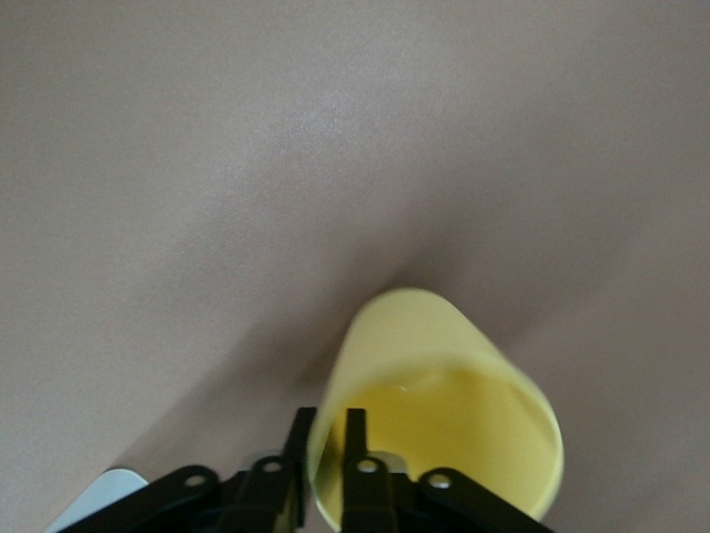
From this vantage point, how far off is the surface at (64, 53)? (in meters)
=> 0.175 meters
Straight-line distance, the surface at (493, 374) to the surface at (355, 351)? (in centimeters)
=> 5.7 centimeters
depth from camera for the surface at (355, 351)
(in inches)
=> 6.7 inches
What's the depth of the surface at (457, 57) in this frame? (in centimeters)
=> 18.6 centimeters
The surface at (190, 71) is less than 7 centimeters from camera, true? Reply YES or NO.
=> NO
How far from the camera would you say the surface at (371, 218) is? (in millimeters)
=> 195 millimeters
